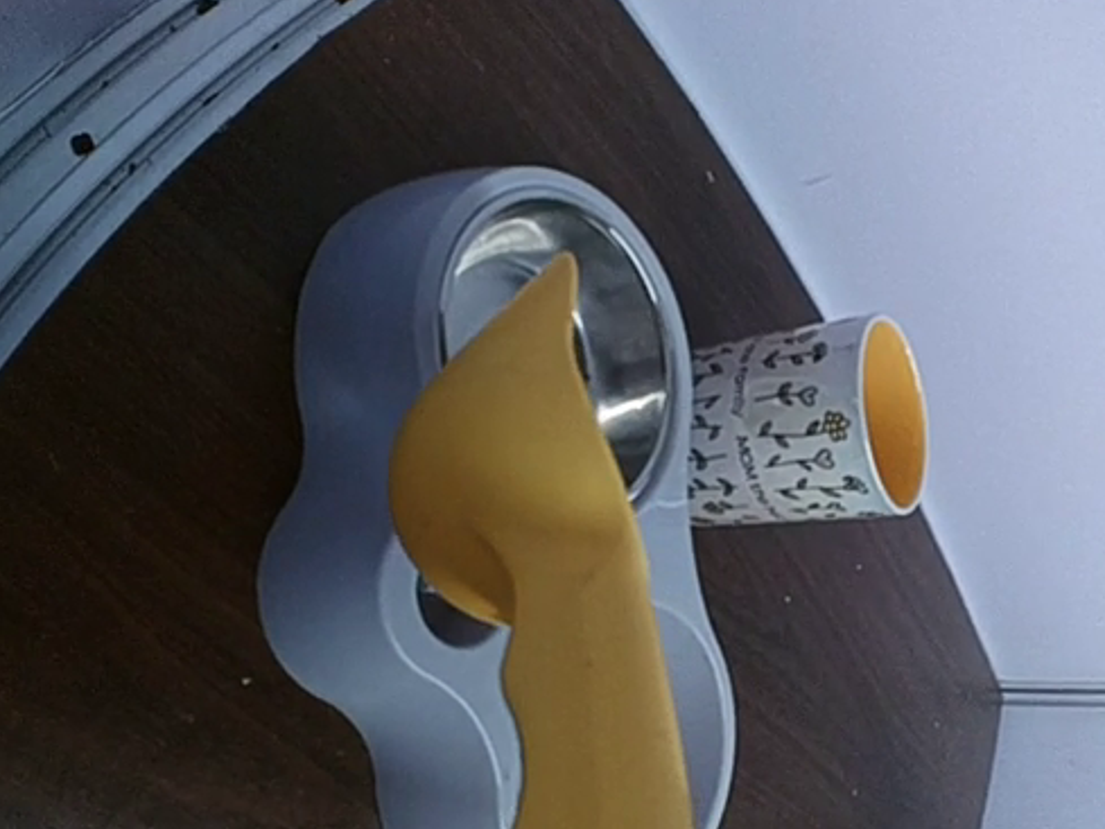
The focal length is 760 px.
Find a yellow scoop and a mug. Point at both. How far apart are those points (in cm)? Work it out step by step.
Yellow scoop: at (509, 502), depth ≈ 12.5 cm
Mug: at (810, 419), depth ≈ 29.2 cm
Difference in the image plane ≈ 10.2 cm
Depth difference = 29.2 - 12.5 = 16.7 cm
Straight-line distance = √(difference in the image plane² + depth difference²) = √(10.2² + 16.7²) = 19.6 cm
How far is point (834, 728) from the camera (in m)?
0.52
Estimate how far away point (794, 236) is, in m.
0.52
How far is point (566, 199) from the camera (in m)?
0.26
